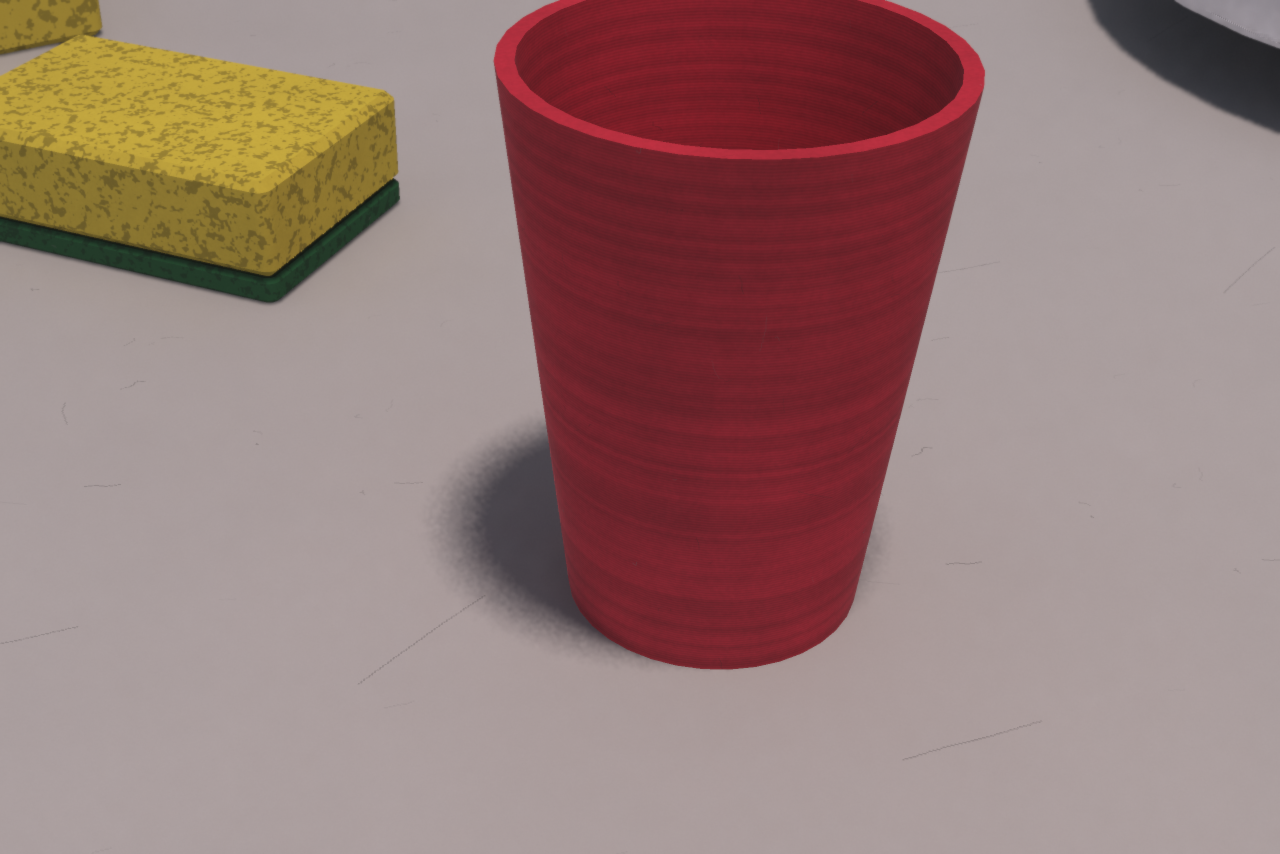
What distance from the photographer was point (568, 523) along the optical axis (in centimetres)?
29.3

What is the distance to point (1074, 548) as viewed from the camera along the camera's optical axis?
0.322 meters

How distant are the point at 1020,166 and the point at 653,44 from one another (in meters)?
0.194

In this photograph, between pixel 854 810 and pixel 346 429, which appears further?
pixel 346 429

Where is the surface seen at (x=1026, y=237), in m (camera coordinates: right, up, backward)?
(0.091, 0.045, -0.426)

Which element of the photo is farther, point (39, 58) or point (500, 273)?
point (39, 58)

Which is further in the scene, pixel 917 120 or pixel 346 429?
pixel 346 429

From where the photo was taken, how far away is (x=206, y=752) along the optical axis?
0.899 ft

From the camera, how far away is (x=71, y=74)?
1.393 feet

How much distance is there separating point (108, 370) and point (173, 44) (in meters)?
0.183

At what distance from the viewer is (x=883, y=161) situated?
238 millimetres

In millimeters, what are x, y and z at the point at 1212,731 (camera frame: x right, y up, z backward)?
(90, -48, -283)

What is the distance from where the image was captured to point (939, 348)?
0.381 metres

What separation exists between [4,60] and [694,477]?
1.060 feet

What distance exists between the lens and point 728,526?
273 millimetres

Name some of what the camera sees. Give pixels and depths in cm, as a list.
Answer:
- cup [728, 295]: 24.6 cm

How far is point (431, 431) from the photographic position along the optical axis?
0.351 meters
